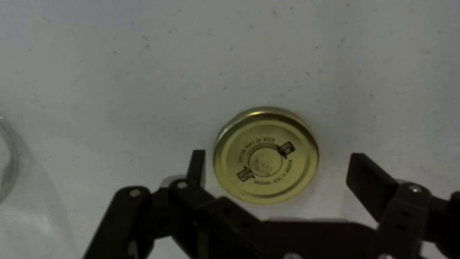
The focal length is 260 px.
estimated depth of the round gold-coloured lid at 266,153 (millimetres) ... 165
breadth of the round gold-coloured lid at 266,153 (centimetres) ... 6.5
